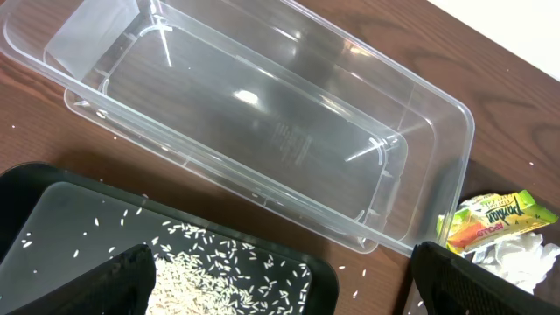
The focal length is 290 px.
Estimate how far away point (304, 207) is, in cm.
18.8
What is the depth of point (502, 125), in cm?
37.0
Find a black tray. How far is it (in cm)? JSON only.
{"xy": [26, 180], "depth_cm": 21.6}
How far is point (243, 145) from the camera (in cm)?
28.1
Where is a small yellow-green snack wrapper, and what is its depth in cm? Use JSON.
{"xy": [494, 217], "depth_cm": 32.0}
